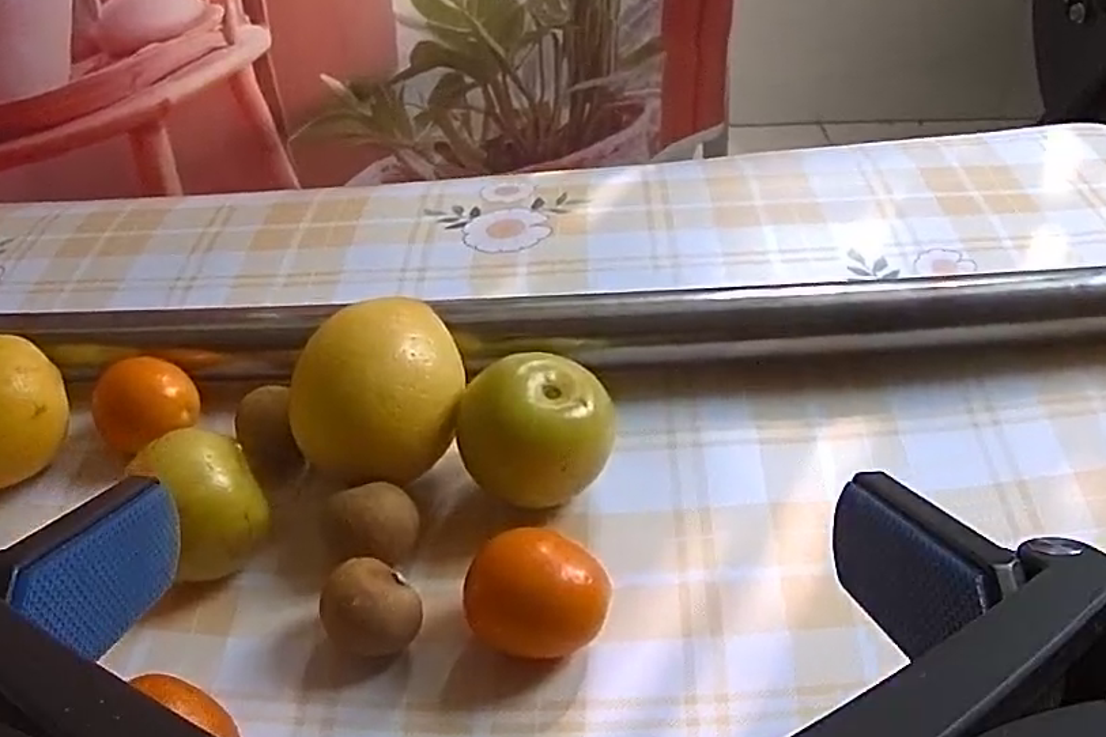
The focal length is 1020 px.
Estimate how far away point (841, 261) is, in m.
0.400
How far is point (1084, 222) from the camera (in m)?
0.406
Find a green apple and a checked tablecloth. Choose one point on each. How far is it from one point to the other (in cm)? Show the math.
Green apple: pixel (536, 431), depth: about 28.9 cm
Checked tablecloth: pixel (1030, 492), depth: about 28.5 cm
Offset across the image: about 15.9 cm
Depth offset = 28.9 - 28.5 = 0.4 cm
Straight-line distance = sqrt(offset across the image^2 + depth offset^2) = sqrt(15.9^2 + 0.4^2) = 15.9 cm
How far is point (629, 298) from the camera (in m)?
0.348
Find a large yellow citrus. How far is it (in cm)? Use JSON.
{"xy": [380, 390], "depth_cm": 29.6}
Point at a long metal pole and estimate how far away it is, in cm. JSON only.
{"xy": [690, 322], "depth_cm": 34.1}
